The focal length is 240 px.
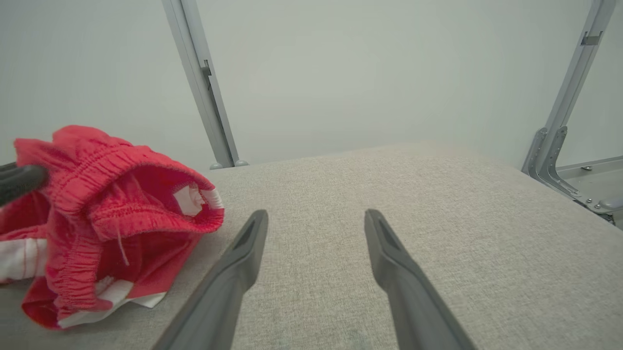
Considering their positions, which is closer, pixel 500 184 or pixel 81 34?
pixel 500 184

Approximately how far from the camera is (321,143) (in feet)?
2.30

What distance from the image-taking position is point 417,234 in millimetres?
213

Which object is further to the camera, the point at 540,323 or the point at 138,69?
the point at 138,69

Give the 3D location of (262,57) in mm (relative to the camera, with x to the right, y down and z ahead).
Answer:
(-117, -327, 570)

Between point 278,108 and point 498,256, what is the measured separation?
0.58m

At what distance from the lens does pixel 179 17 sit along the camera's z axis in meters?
0.52

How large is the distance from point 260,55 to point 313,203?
1.549ft

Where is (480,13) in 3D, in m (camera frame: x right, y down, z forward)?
(0.411, -0.438, 0.557)

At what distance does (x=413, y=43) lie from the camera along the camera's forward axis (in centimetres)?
58.3

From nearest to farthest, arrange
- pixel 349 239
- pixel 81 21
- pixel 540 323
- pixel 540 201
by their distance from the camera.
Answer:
pixel 540 323, pixel 349 239, pixel 540 201, pixel 81 21

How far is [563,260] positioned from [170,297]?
0.30m

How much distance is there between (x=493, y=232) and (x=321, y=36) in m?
0.55

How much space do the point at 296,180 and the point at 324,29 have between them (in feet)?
1.43

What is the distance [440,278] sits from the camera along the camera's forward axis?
17.4cm

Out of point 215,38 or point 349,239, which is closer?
point 349,239

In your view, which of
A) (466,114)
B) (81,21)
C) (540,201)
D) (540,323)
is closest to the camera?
(540,323)

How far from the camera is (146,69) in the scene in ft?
1.83

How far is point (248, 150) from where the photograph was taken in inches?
27.36

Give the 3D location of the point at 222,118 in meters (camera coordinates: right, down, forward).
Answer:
(-0.238, -0.202, 0.641)

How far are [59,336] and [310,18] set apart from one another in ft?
2.13

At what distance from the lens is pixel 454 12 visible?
55.3cm

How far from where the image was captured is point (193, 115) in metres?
0.63
